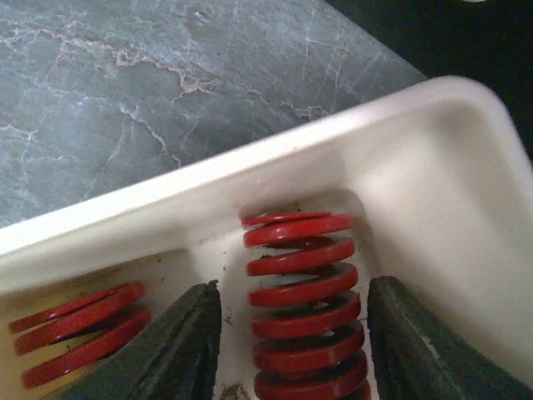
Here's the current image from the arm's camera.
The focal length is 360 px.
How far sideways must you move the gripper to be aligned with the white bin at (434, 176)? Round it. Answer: right by 3 cm
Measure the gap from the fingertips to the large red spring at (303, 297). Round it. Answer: 1 cm
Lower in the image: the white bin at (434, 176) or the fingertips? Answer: the fingertips
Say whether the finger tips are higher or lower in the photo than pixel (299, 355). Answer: higher
